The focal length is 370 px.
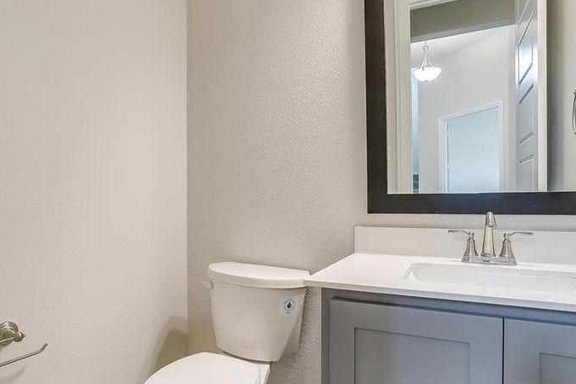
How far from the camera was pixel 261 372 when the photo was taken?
1320 millimetres

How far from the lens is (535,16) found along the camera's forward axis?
125 cm

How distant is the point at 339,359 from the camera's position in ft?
3.12

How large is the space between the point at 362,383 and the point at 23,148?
1190 mm

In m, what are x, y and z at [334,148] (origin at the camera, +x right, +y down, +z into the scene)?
(0.18, -0.17, 1.51)

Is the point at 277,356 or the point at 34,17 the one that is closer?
the point at 34,17

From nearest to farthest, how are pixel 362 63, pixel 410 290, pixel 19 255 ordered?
1. pixel 410 290
2. pixel 19 255
3. pixel 362 63

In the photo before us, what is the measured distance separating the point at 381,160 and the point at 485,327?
736 millimetres

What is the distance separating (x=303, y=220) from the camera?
1.55m

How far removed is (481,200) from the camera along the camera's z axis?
1.30 m

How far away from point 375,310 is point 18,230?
1.06 metres

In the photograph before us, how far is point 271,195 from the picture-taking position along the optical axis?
1.61 metres

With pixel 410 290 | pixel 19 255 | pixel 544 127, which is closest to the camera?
pixel 410 290

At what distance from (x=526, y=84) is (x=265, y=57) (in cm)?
98

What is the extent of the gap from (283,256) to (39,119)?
1.04 meters

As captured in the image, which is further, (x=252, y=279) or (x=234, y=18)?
(x=234, y=18)

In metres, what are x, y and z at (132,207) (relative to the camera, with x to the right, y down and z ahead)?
(-0.65, 0.07, 1.48)

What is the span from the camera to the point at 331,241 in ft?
4.94

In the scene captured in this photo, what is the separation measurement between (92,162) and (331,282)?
0.97 meters

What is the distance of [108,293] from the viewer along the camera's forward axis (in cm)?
135

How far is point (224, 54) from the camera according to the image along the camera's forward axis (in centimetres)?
173

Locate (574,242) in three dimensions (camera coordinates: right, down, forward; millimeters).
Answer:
(869, 158, 1186)
